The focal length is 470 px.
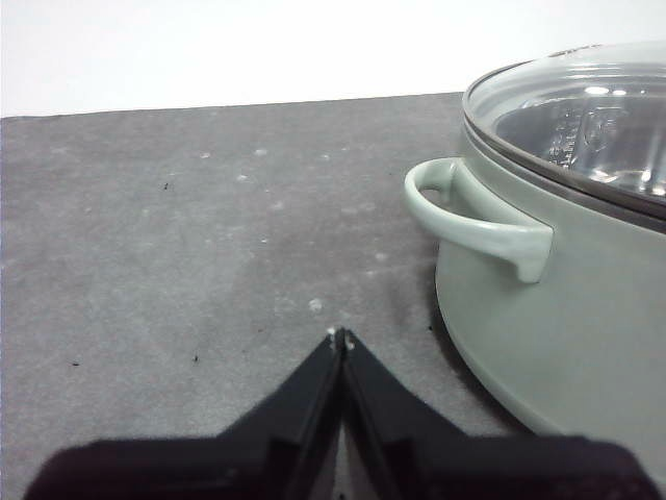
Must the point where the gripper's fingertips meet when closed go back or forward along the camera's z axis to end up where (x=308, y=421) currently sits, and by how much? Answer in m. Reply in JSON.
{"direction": "back", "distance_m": 0.049}

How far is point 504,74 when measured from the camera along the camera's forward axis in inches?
11.31

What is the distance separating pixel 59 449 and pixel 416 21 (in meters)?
0.68

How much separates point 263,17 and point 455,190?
561mm

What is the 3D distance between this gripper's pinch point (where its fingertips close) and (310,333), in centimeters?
17.6

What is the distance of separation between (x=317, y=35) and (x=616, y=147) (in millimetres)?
494

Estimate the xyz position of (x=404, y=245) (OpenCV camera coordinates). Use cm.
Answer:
(5.2, -0.4, 38.7)

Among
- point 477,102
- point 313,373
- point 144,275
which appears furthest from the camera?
point 144,275

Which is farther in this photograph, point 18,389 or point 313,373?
point 18,389

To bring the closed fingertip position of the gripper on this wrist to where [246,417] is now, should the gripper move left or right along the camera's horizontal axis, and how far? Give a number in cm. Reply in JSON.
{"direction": "left", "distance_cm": 1.7}

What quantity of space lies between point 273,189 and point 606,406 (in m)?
0.37

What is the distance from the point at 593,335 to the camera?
0.17m

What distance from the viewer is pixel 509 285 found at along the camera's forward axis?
0.20 m

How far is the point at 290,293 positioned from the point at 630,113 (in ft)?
0.84

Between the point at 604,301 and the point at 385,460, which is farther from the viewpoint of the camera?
the point at 604,301

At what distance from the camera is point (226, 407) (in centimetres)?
25.9

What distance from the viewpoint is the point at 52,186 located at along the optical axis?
1.644 ft

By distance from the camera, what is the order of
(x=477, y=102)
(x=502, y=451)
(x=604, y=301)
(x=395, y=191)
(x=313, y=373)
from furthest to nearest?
(x=395, y=191), (x=477, y=102), (x=604, y=301), (x=313, y=373), (x=502, y=451)

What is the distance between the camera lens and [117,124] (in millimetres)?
666

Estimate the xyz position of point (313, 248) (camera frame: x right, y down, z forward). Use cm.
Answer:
(-2.2, -0.2, 38.7)

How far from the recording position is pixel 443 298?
26.9 centimetres

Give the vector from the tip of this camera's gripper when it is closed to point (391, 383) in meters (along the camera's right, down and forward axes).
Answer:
(0.011, 0.001, -0.034)

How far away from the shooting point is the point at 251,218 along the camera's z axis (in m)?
0.43

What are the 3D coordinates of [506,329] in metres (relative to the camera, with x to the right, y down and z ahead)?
(0.072, 0.035, 0.207)

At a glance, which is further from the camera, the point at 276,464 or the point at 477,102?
the point at 477,102

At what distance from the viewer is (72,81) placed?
0.69m

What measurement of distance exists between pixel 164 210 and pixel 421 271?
0.25 metres
